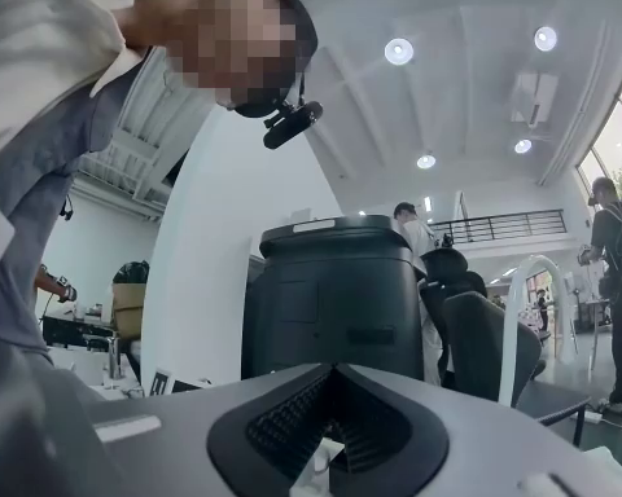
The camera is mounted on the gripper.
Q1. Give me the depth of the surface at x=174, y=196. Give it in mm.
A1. 578 mm

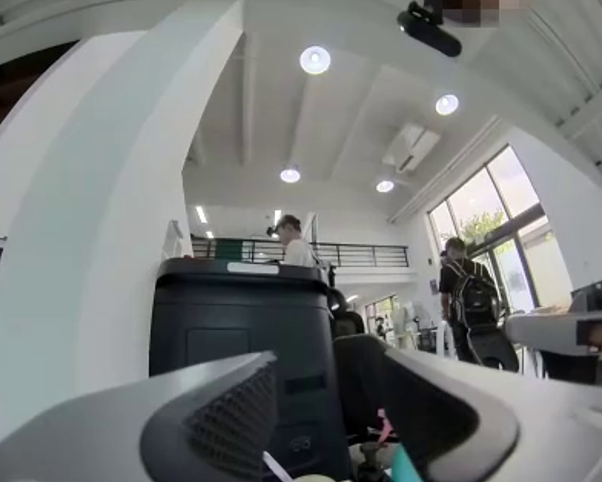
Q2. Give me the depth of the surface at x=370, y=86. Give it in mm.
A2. 4250 mm

